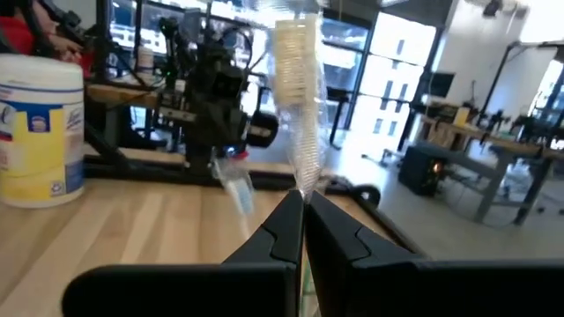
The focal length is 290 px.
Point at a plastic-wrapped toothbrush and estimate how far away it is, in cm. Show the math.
Pixel: (298, 77)
Endpoints: (292, 20), (310, 194)
Size in pixels = √((310 - 292)² + (194 - 20)²) = 175 px
True size ≈ 6.3 cm
Distance from the camera = focal length × true size / size in pixels = 290 × 6.3 / 175 = 10.4 cm
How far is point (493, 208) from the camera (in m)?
3.131
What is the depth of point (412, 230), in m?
2.313
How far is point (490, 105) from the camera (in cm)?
351.1
